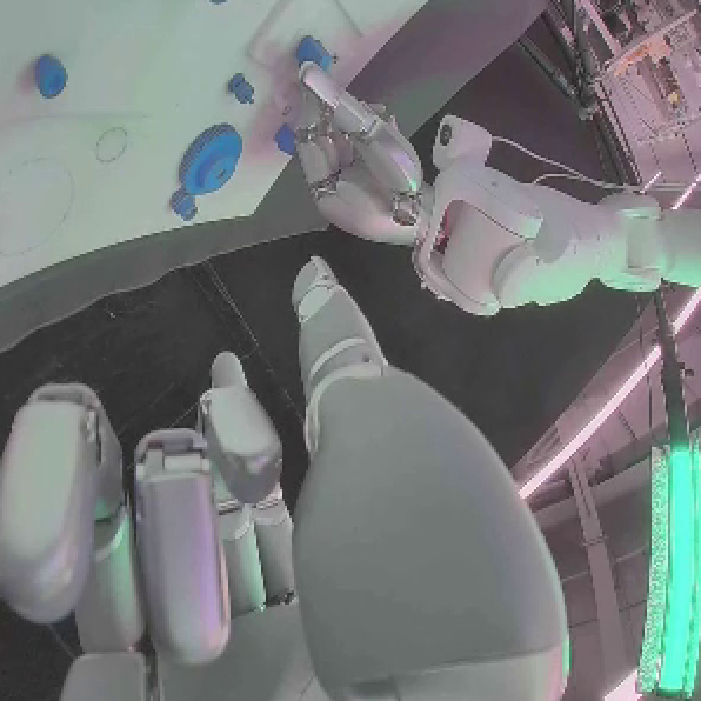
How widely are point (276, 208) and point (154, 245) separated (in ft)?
0.77

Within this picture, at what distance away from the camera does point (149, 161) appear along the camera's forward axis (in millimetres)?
204

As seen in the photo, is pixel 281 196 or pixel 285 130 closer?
pixel 285 130

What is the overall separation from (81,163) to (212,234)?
0.25 m

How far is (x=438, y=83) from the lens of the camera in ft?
1.66

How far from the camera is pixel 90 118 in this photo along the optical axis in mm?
133

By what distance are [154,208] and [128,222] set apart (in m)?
0.03

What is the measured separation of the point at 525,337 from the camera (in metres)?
1.15

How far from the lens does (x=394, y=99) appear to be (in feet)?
1.50

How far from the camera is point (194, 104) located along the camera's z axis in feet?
0.65

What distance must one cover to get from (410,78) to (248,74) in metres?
0.31

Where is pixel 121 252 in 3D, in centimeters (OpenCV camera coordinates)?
(-21.8, -8.4, 25.5)

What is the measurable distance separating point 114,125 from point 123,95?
0.03 metres

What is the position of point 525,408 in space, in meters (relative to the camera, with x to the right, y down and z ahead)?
(0.734, 0.170, 1.211)

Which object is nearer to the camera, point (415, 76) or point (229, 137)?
point (229, 137)

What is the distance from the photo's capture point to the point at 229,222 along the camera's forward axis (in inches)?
15.90

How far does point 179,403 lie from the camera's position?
2.423ft

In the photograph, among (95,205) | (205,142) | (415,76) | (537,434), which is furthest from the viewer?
(537,434)

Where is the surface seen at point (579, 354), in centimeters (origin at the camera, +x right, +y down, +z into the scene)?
(99.2, -2.2, 118.8)

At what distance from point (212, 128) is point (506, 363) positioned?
118.4 centimetres

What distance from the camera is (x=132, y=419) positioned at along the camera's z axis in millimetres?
673

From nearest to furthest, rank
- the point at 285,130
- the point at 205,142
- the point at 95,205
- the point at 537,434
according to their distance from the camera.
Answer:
the point at 95,205, the point at 205,142, the point at 285,130, the point at 537,434

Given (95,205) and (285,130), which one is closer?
(95,205)
